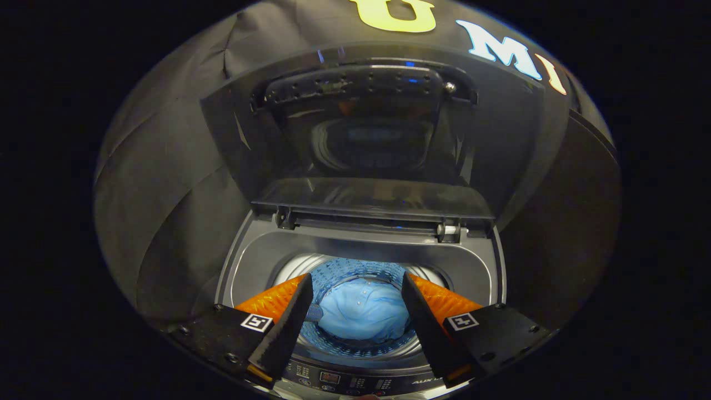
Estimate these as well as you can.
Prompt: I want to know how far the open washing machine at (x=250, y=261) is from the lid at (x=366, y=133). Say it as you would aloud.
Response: two hundred forty-eight millimetres

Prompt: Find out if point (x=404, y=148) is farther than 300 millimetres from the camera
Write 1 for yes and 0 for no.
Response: 0

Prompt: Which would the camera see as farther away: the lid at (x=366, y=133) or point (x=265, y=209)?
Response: point (x=265, y=209)

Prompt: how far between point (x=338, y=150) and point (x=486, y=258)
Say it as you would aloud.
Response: two hundred thirty-six millimetres

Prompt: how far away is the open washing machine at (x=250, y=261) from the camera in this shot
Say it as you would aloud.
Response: two hundred twenty-one millimetres

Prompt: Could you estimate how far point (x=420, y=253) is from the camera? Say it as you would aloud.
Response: two hundred thirty-four millimetres

